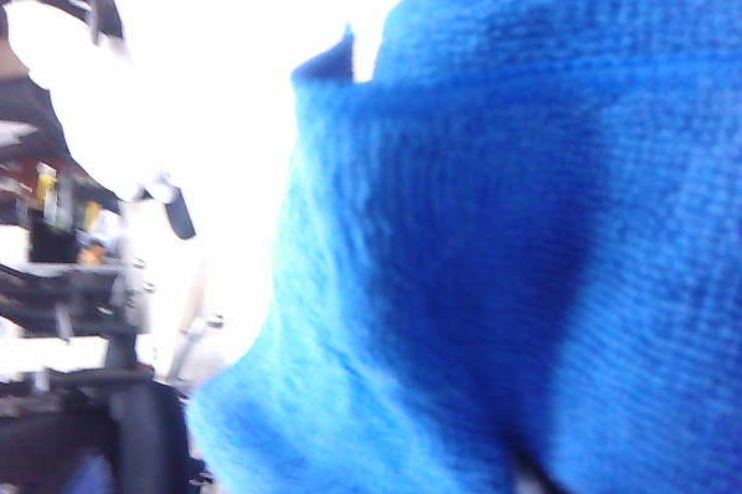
How far do the arm's fingertips sit from the wide blue rag? Round it.
About 5 cm
